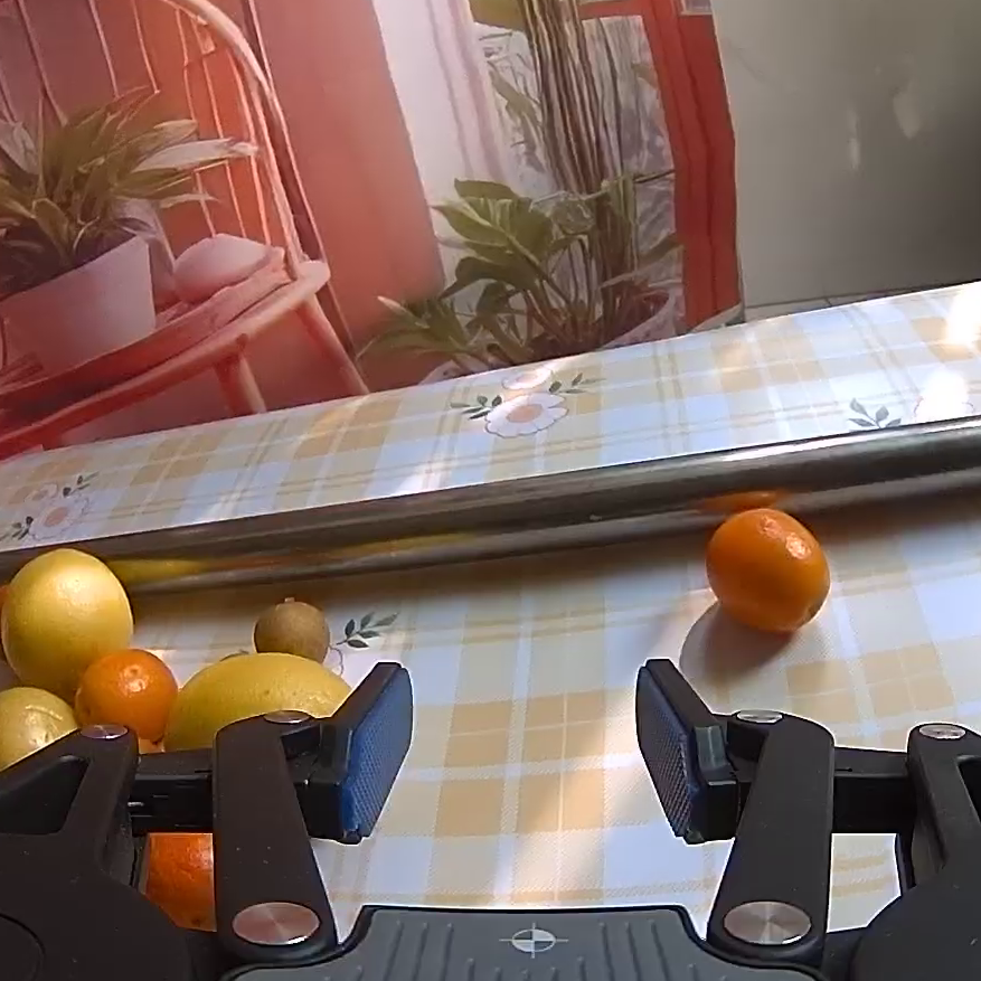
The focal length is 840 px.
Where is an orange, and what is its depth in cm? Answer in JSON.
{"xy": [770, 567], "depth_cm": 24.3}
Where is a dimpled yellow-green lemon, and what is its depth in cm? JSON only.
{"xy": [67, 612], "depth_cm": 27.6}
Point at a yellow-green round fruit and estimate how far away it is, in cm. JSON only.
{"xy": [24, 718], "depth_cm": 23.8}
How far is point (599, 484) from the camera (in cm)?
29.3
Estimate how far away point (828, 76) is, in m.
1.147
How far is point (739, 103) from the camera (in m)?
1.169
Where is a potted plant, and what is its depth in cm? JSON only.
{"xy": [55, 228], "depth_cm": 58.9}
